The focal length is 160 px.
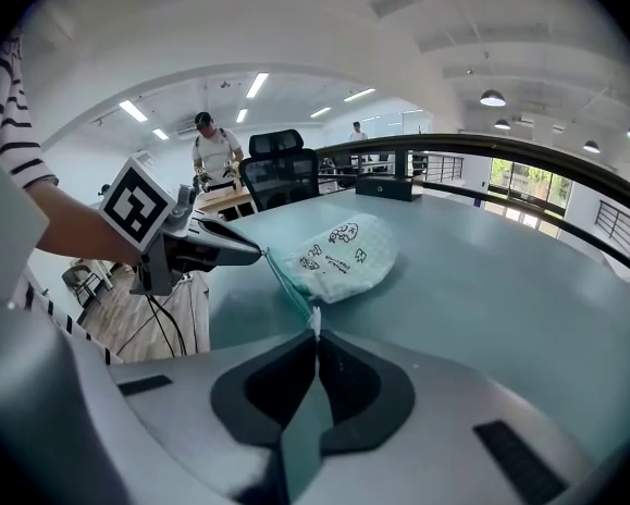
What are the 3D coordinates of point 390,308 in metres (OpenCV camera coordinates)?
(0.091, 0.069, 0.186)

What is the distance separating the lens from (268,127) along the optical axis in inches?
164.44

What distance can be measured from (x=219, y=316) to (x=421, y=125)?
18.523 feet

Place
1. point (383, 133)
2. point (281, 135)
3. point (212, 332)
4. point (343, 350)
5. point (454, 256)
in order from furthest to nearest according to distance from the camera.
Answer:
1. point (383, 133)
2. point (281, 135)
3. point (454, 256)
4. point (212, 332)
5. point (343, 350)

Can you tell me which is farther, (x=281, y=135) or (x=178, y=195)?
(x=281, y=135)

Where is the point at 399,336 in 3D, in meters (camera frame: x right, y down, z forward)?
(0.090, 0.090, 0.153)

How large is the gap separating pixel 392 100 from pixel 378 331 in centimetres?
589.4

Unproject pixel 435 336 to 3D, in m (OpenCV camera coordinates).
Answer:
(0.129, 0.092, 0.142)

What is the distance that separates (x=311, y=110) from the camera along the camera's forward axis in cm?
429.8

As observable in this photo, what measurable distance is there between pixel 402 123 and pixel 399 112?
13.15 inches

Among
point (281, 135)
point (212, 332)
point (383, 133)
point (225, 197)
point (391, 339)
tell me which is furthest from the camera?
point (383, 133)

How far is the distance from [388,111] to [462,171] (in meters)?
3.453

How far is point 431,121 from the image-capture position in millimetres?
3104

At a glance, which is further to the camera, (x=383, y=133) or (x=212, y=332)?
(x=383, y=133)

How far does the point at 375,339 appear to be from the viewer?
156 mm

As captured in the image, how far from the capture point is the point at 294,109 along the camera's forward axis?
4111 millimetres

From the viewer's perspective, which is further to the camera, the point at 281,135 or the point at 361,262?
the point at 281,135

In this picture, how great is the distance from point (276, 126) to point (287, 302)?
577.3cm

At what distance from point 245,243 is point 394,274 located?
0.734 ft

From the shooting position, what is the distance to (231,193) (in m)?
1.433

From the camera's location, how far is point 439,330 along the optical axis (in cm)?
14.8

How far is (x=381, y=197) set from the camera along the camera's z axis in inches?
23.28

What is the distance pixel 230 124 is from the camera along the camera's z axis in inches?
146.21
